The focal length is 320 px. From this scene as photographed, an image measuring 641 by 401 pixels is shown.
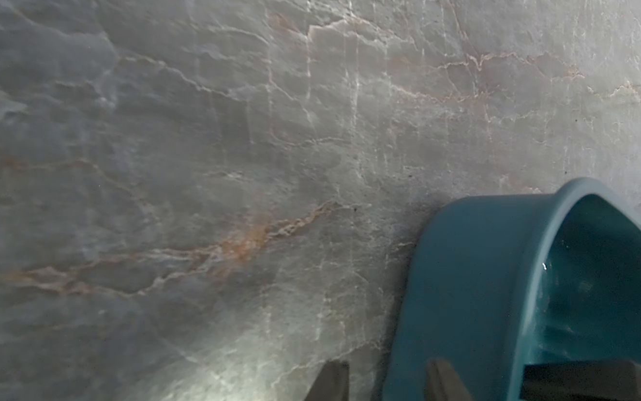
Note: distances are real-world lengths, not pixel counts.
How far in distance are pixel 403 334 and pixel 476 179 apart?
0.090 meters

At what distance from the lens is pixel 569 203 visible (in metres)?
0.100

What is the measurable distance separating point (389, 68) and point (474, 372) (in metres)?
0.113

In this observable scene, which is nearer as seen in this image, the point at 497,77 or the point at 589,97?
the point at 497,77

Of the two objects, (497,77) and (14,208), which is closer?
(14,208)

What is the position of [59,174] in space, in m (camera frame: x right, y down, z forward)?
(-0.062, -0.006, 0.093)

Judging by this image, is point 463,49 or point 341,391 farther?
point 463,49

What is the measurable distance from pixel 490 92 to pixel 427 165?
6.6 cm

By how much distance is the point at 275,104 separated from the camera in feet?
0.380

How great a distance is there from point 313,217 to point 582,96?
0.847 feet

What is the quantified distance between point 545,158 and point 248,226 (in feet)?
0.684

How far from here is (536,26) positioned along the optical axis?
0.193 metres

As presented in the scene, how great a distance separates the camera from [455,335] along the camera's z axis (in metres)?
0.109

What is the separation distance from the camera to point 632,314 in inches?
6.20

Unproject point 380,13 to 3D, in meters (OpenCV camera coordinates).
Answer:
(0.026, -0.073, 0.133)

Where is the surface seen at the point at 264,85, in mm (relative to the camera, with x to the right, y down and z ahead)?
(-17, -36, 114)

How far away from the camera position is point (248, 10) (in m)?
0.110

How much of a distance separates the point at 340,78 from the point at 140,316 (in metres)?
0.097

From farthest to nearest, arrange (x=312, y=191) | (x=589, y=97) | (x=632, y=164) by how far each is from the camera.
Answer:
(x=632, y=164), (x=589, y=97), (x=312, y=191)

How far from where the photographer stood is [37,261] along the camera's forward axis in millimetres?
93

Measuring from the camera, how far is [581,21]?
22.5cm

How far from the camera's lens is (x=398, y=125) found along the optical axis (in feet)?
0.463

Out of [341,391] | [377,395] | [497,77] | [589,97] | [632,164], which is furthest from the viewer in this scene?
[632,164]
